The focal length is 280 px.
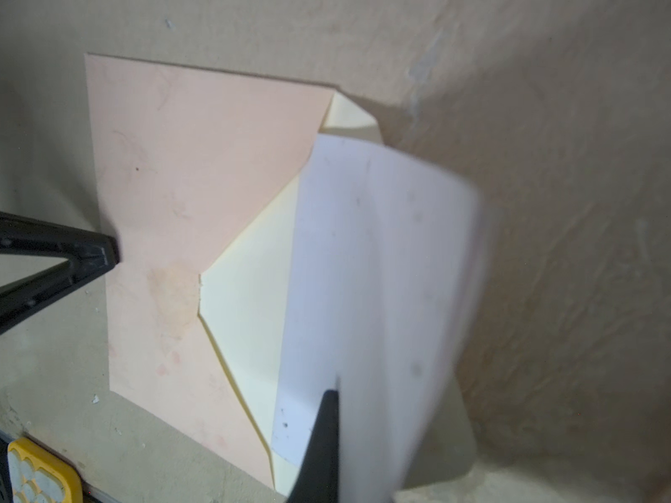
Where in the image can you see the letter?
(375, 261)

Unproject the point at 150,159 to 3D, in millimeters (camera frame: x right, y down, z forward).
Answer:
(-74, -35, 115)

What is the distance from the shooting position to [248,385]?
125 mm

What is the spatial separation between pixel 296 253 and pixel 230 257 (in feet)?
0.104

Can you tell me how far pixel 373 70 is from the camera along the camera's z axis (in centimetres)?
7.7

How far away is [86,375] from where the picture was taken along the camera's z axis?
0.179 m

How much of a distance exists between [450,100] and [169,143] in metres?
0.100

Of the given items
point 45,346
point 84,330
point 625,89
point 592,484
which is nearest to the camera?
point 625,89

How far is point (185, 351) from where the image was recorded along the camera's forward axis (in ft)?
0.445

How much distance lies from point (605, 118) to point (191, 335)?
0.515 feet

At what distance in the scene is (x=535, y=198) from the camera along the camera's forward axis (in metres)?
0.070

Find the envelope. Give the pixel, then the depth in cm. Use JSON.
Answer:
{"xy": [184, 174], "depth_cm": 11.0}

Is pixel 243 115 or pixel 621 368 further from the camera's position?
pixel 243 115

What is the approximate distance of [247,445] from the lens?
0.136 metres

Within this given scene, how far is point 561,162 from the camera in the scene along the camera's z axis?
0.219 ft

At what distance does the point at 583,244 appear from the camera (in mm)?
69

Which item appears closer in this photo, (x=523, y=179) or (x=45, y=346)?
(x=523, y=179)

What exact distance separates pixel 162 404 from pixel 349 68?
175 millimetres

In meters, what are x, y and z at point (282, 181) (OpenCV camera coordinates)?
(-0.018, -0.022, 0.095)
